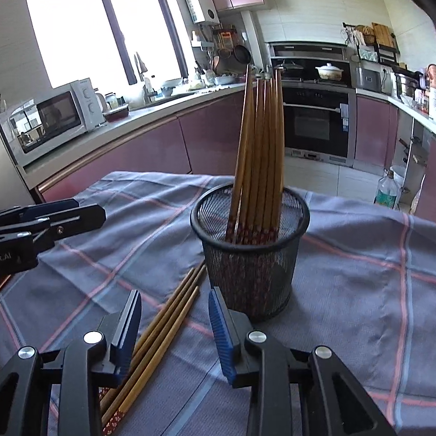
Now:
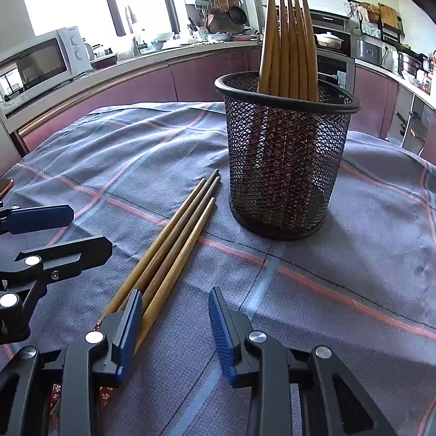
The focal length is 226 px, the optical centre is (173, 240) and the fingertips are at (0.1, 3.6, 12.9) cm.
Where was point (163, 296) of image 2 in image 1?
[155, 362]
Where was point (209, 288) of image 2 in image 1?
[188, 358]
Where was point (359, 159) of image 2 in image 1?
[334, 233]
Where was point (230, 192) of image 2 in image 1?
[211, 282]
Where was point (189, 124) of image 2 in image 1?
[188, 202]
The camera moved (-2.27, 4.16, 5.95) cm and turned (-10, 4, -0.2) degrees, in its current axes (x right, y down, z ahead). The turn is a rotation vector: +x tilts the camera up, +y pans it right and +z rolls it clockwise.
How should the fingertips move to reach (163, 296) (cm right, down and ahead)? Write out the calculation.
Same point in image 1: (155, 362)
Lens distortion: too large to triangulate
Depth by eye: about 13.3 cm
Right of the camera = (x - centre x) * depth / focal length = (163 - 173) * 13.3 / 226 = -0.6 cm
Down from the camera = (y - centre y) * depth / focal length = (296 - 240) * 13.3 / 226 = 3.3 cm
From the fingertips = (right, down, depth) - fingertips = (-0.6, 3.3, 13.3) - (0.1, 3.6, 12.9) = (-0.7, -0.3, 0.4) cm
Is that point where the fingertips would close? yes
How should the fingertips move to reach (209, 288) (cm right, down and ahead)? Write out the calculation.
Same point in image 1: (188, 358)
Lens distortion: large, but it mostly cancels out here
With the camera's turn undone = (188, 358) rotated by (10, -4, 0.2) degrees = (171, 311)
Parallax in x = 171 - 209 = -38 px
Pixels from centre = 171 - 173 = -2 px
Depth = (focal length * move right - pixels from centre * move ahead) / parallax = (226 * (-2.27) - (-2) * 5.95) / (-38) = (-513.02 - (-11.9)) / (-38) = -501.12 / (-38) = 13.2 cm
Right of the camera = (x - centre x) * depth / focal length = (209 - 173) * 13.2 / 226 = 2.1 cm
Down from the camera = (y - centre y) * depth / focal length = (288 - 240) * 13.2 / 226 = 2.8 cm
From the fingertips = (right, down, depth) - fingertips = (2.1, 2.8, 13.2) - (0.1, 3.6, 12.9) = (2.0, -0.8, 0.3) cm
Is that point where the fingertips would close? maybe
